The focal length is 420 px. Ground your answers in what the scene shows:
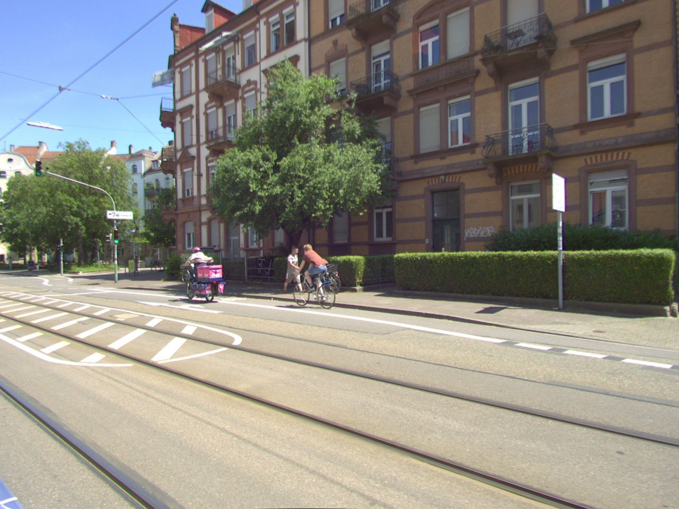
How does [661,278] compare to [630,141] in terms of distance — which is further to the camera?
[630,141]

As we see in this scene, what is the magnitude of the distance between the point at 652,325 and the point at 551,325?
1744mm

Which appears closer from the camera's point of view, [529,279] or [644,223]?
[529,279]

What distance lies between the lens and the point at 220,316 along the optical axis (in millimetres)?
9654

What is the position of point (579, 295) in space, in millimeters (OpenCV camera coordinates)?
(5599, 939, 10370)

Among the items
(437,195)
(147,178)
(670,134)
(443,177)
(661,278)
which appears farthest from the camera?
(147,178)

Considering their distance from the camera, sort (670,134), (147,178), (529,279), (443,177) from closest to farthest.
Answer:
(529,279) < (670,134) < (443,177) < (147,178)

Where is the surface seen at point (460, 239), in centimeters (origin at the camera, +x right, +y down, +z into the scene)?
(499, -59, 1795)

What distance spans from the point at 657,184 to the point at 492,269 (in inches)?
266

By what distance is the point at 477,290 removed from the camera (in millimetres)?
11969

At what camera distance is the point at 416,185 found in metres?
18.8

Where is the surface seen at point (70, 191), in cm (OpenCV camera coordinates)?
(-2688, -614, 4054)

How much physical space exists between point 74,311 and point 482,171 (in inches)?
585

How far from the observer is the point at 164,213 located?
3050 cm

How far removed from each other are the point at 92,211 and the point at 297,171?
111 feet

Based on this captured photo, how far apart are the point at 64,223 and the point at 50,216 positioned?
1.50 metres

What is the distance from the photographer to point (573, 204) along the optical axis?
1520cm

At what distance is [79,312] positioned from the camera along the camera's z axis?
1090 cm

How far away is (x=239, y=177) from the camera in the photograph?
16.6 meters

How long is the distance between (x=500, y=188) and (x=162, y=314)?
13.0 m

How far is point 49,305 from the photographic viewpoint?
41.7ft

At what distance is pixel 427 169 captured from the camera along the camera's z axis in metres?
18.5

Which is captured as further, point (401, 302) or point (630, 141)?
point (630, 141)
